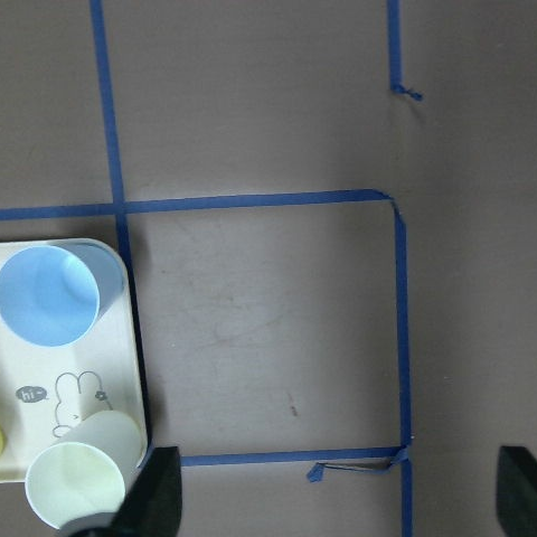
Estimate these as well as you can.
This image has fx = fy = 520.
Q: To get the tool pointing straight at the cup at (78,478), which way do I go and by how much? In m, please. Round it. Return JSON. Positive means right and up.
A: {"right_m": -0.21, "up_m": -0.16}
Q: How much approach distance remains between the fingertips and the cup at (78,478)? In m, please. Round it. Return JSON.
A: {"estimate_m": 0.28}
